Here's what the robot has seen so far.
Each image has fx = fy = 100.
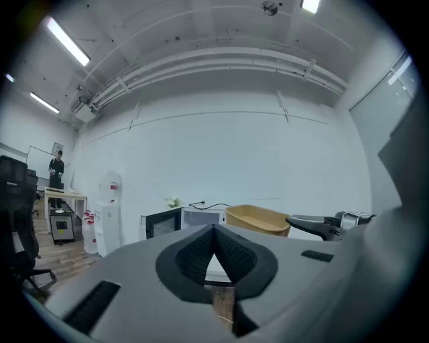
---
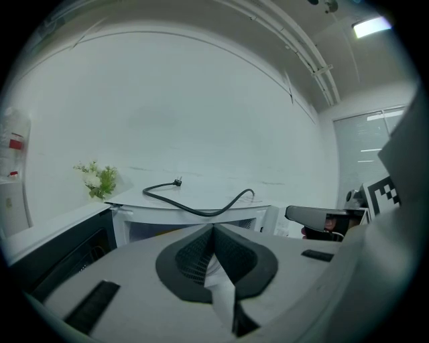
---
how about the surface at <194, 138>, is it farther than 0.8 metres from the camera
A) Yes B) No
B) No
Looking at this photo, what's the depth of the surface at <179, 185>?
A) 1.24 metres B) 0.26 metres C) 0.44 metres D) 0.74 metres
C) 0.44 metres
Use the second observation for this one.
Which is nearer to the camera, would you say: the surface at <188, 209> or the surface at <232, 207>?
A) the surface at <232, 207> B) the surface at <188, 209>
B) the surface at <188, 209>
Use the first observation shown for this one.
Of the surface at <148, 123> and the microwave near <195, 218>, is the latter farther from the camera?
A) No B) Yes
A) No
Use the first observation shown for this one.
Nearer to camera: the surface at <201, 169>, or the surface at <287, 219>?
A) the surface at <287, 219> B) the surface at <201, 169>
A) the surface at <287, 219>
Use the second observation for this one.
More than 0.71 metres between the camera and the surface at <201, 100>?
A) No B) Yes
A) No
